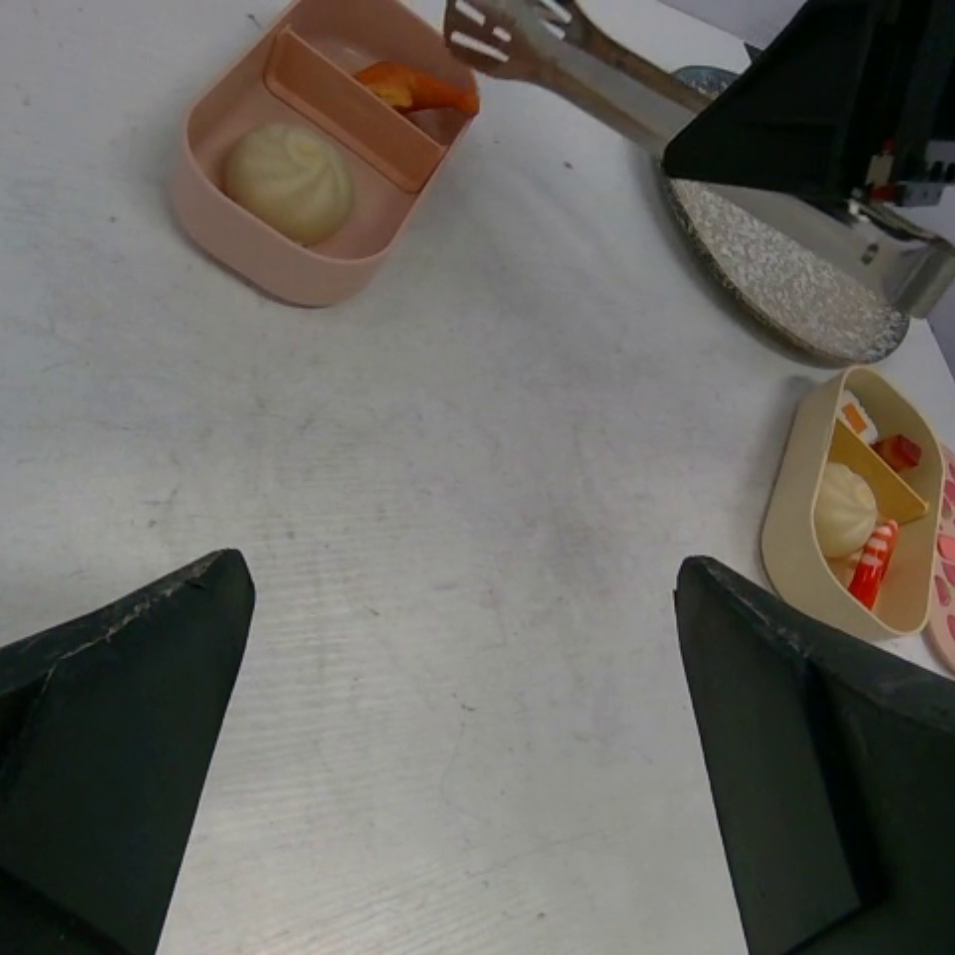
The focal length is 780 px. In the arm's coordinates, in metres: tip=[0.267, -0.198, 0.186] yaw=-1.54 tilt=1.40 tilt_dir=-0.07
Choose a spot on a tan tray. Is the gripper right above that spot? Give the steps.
Tan tray: at (800, 528)
Where the gripper would land: (222, 722)
Gap right in the image: about 0.285 m
Gap up in the image: about 0.127 m
Image right, in the arm's axes = (cos(yaw), sin(yaw)) = (cos(-1.54), sin(-1.54)) = (0.031, -1.000)
Image up, in the arm's axes = (-sin(yaw), cos(yaw)) = (1.000, 0.031)
Move = gap right * image right + gap up * image up = 0.285 * (0.031, -1.000) + 0.127 * (1.000, 0.031) = (0.136, -0.281) m
Target = tip + move = (0.267, -0.198) + (0.136, -0.281) = (0.403, -0.479) m
Distance to move = sqrt(0.136^2 + (-0.281)^2) = 0.312 m
Lined up (within 0.02 m)? 0.312 >= 0.02, so no
